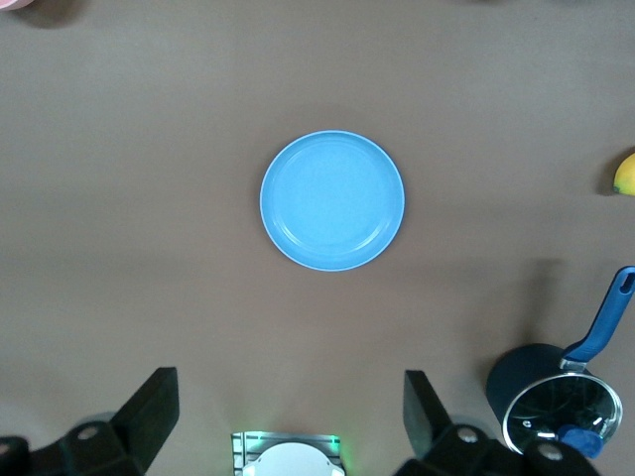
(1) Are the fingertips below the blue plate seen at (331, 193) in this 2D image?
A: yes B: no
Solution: A
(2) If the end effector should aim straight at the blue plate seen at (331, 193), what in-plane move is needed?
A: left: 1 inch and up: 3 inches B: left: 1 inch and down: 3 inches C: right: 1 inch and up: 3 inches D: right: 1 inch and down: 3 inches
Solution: C
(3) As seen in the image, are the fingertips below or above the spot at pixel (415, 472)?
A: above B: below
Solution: A
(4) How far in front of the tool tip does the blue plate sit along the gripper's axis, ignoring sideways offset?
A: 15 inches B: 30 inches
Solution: A
